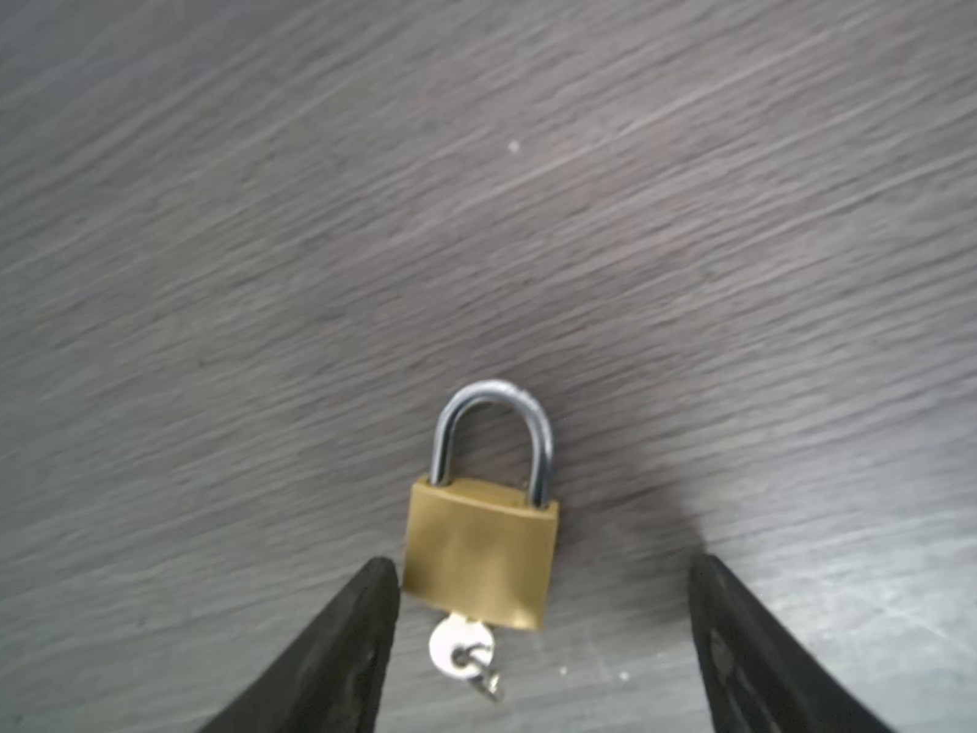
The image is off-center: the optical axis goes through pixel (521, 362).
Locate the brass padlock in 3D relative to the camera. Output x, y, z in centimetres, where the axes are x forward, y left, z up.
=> [9.2, 1.3, -3.8]
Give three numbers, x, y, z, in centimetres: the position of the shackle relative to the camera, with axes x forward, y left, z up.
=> [9.8, 1.1, -0.9]
